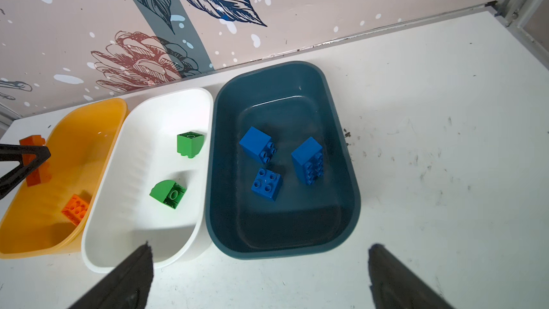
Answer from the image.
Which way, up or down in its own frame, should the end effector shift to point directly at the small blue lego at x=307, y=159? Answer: down
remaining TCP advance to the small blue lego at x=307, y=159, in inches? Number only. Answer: 5.6
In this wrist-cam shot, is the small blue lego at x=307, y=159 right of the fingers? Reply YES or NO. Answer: YES.
